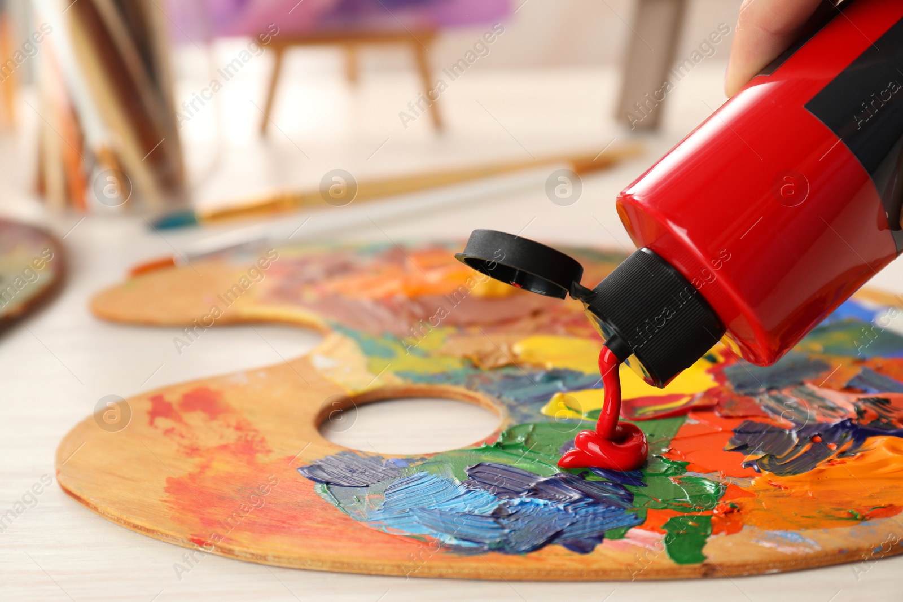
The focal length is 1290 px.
Question: Any idea how far the surface at (827, 267) is from the black tube cap at (614, 304)? Give it in cm.
Answer: 4.6

Question: Taking the red paint blob on palette at (609, 430) as the closer one, how much farther is the paintbrush at (392, 187)? Give it in cm.
Answer: 22.9

Question: For this image, is the camera closer to the surface at (466, 339) or not, when compared with the surface at (827, 267)?
Answer: No

Question: depth of the black tube cap at (614, 304)
Give it in cm.
Answer: 27.6

Question: How far is the red paint blob on palette at (609, 430) to the paintbrush at (392, 187)? Give it in cm.
Answer: 24.8

Question: I want to know how far the surface at (898, 423) is from the camera. Give it in cm.
Answer: 30.4

